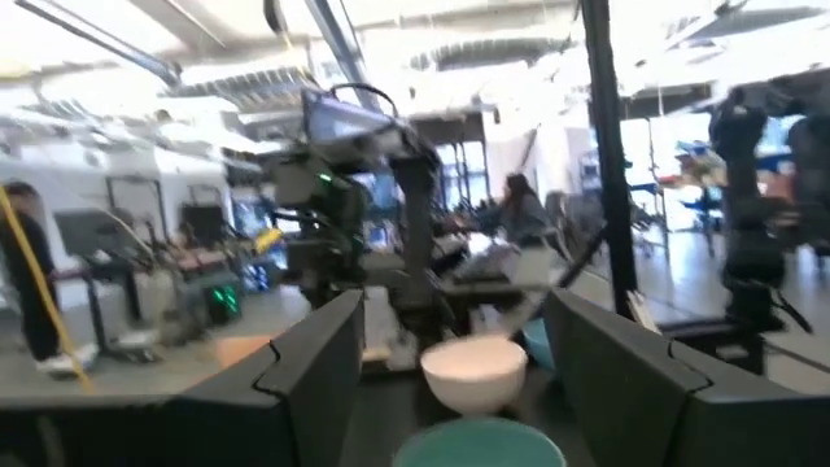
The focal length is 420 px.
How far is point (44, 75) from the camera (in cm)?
411.7
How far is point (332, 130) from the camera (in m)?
1.340
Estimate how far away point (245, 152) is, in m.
5.690
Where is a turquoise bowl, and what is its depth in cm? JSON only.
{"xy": [471, 441], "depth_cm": 43.1}
